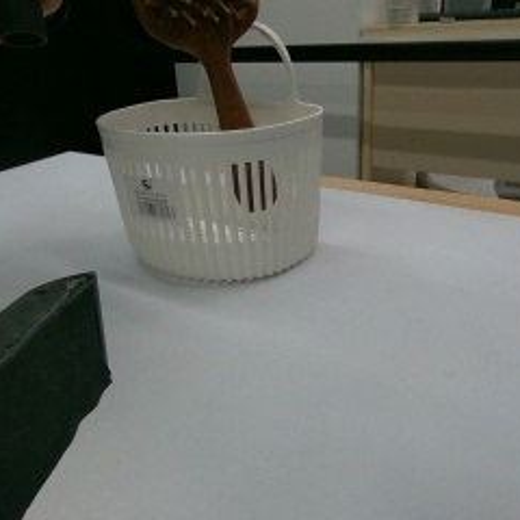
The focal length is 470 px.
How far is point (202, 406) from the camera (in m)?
0.214
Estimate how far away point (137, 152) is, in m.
0.280
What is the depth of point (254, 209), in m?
0.294
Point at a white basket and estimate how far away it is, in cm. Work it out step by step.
Position in the image: (209, 232)
Opposite edges: (128, 230), (322, 115)
Apparent span = √((322 - 128)² + (230 - 115)²) = 226 px
Physical span ≈ 15.1 cm
Depth = focal length × physical span / apparent span = 470 × 15.1 / 226 = 31.4 cm
